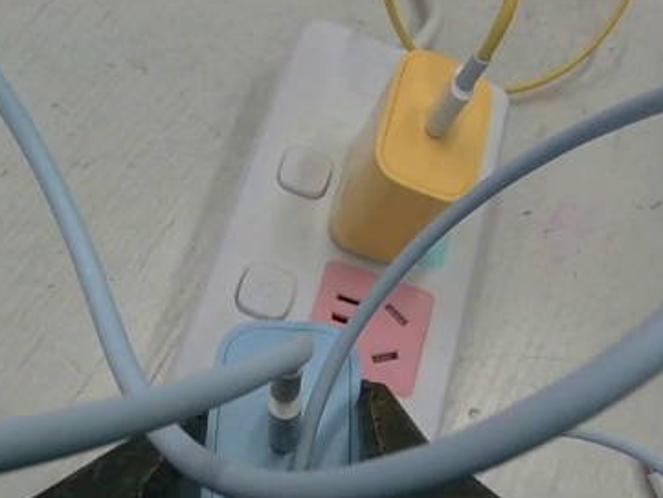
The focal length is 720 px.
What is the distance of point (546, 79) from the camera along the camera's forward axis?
0.965 feet

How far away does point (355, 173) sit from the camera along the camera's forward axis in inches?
7.70

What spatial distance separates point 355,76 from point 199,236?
7.4 cm

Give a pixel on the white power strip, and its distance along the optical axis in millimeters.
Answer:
(289, 111), 232 millimeters

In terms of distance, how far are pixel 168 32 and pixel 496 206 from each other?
13.8 cm

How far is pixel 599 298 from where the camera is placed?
0.869 feet

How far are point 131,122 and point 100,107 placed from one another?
1.2 centimetres

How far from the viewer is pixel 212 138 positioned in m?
0.258

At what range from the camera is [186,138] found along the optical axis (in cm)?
25.6

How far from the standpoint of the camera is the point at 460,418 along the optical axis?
0.233m

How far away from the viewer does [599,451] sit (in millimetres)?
240

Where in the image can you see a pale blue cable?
(623,370)

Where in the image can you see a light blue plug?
(281, 441)

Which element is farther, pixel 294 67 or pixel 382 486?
pixel 294 67

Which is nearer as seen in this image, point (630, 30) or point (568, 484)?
point (568, 484)

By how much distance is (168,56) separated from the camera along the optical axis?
26.8 cm

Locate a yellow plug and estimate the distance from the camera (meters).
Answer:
(439, 147), 0.185 meters

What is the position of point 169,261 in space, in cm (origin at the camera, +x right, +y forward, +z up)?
(-5.3, 23.5, -0.4)

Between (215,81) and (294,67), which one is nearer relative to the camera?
(294,67)

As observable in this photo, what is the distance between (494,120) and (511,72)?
65 millimetres

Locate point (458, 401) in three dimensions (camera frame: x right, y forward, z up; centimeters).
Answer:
(4.2, 23.6, -5.0)
